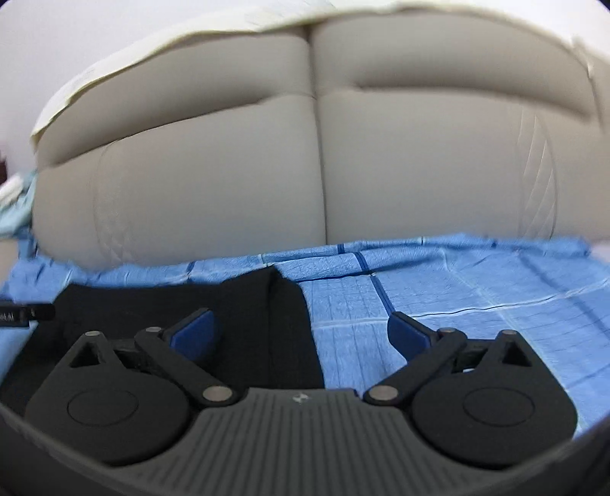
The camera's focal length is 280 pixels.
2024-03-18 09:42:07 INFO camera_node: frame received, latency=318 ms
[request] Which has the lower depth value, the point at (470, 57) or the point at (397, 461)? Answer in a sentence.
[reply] Comparing how far the point at (470, 57) and the point at (397, 461) are from the camera, the nearer is the point at (397, 461).
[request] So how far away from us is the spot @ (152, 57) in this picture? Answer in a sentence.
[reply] From the lens, the spot @ (152, 57) is about 0.376 m away.
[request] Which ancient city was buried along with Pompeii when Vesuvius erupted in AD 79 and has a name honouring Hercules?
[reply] Herculaneum
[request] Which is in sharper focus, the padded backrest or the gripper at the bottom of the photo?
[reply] The gripper is in sharper focus, while the backrest looks softer and slightly blurred.
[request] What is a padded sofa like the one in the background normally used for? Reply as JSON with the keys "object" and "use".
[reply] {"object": "sofa", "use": "sitting or lounging"}
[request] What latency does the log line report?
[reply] The log line reports a latency of 318 ms.
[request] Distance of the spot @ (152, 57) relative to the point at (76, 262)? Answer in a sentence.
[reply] Taking depth into account, the point at (76, 262) and the spot @ (152, 57) are 0.408 m apart.
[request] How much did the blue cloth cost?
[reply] Can't tell from the photo.
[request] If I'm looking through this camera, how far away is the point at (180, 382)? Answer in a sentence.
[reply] The estimated depth of the point at (180, 382) from the camera is 0.060 m.
